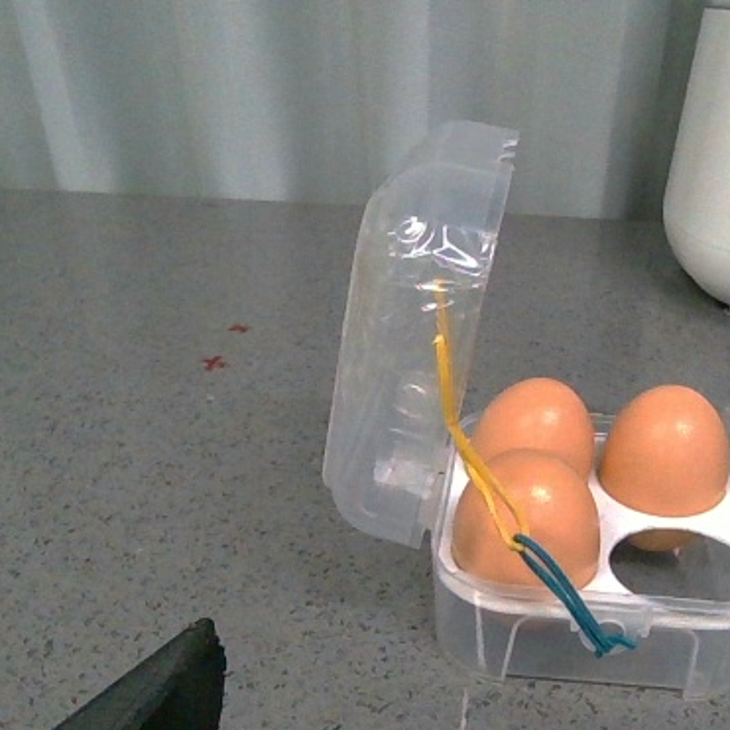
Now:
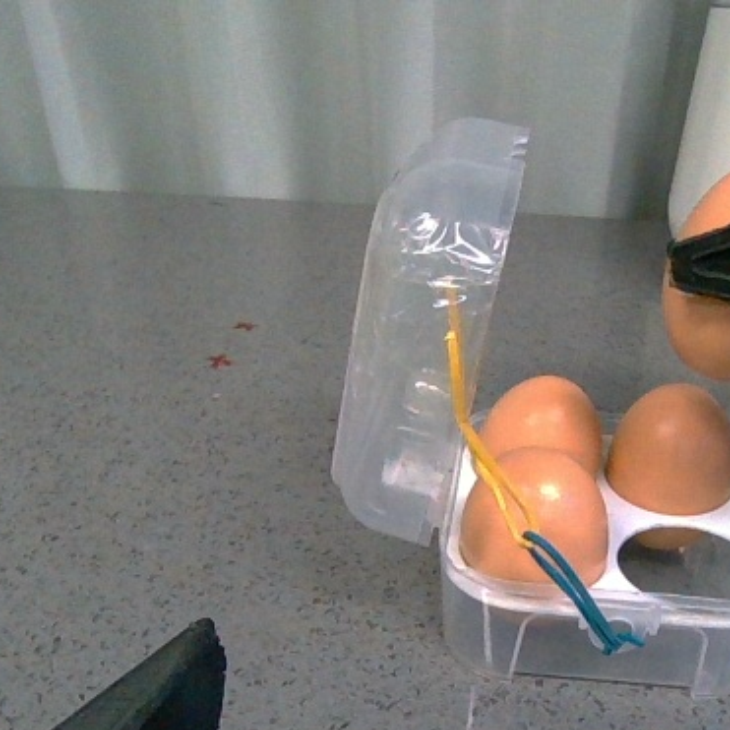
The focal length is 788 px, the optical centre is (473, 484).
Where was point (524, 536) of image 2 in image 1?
[514, 538]
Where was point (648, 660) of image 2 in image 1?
[640, 662]
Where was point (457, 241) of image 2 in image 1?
[445, 244]
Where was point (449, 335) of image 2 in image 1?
[437, 338]
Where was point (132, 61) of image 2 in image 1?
[127, 64]
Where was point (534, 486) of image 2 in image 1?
[524, 489]
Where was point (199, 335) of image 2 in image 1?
[194, 338]
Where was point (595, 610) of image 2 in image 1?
[586, 613]
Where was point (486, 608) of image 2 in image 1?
[479, 611]
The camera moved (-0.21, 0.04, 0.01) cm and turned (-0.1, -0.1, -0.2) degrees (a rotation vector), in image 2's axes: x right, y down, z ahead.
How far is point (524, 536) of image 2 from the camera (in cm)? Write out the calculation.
Match in image 1: (514, 538)
Lens distortion: small
With the camera's turn undone = (514, 538) rotated by (0.1, 0.1, 0.2) degrees = (515, 537)
Parallax in x = 515 - 524 = -9 px, too small to triangulate
Estimated depth ≈ 19.3 cm
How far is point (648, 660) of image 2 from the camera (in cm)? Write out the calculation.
Match in image 1: (640, 662)
Lens distortion: small
With the camera's turn undone = (640, 662) rotated by (0.1, 0.1, 0.2) degrees = (641, 661)
Parallax in x = 641 - 648 = -7 px, too small to triangulate
Estimated depth ≈ 21.9 cm
